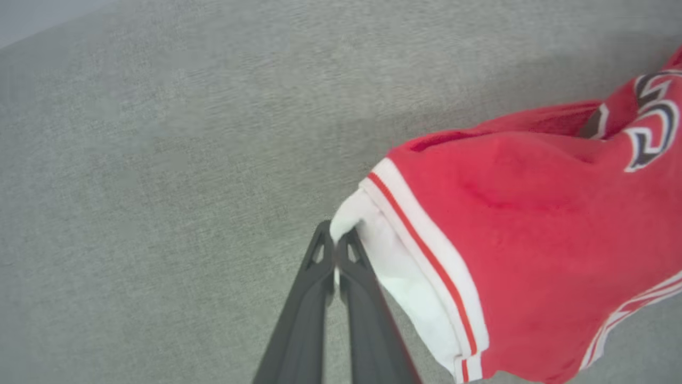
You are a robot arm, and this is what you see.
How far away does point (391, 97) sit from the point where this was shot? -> 18.0 centimeters.
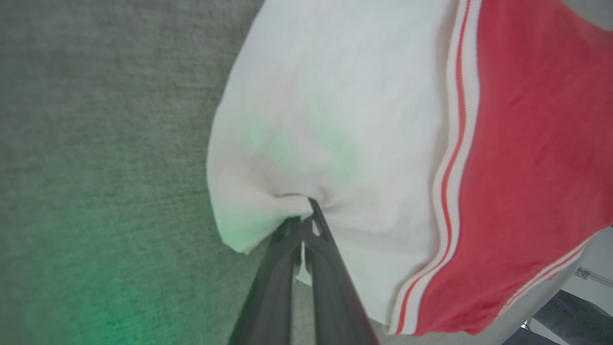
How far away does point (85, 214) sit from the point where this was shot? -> 6.8 centimeters.
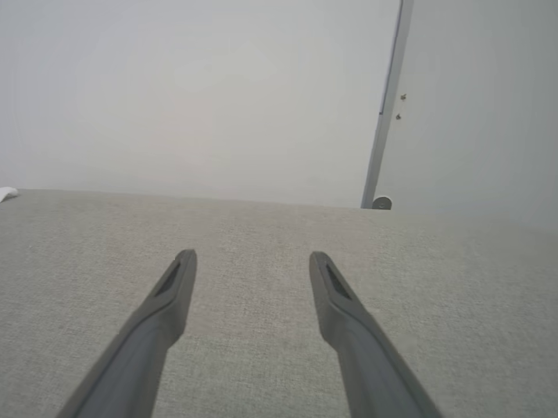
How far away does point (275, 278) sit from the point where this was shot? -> 27.5 centimeters.
